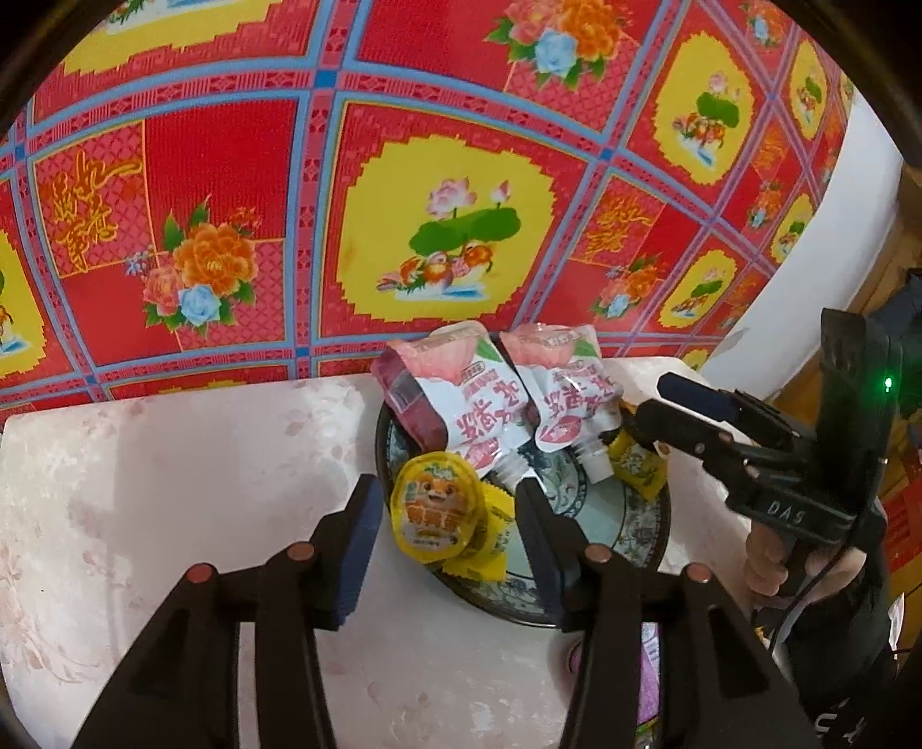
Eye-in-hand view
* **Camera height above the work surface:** 152 mm
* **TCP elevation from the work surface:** 36 mm
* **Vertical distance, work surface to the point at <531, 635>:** 0 mm
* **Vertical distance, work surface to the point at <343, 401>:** 0 mm
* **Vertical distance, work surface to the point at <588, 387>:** 38 mm
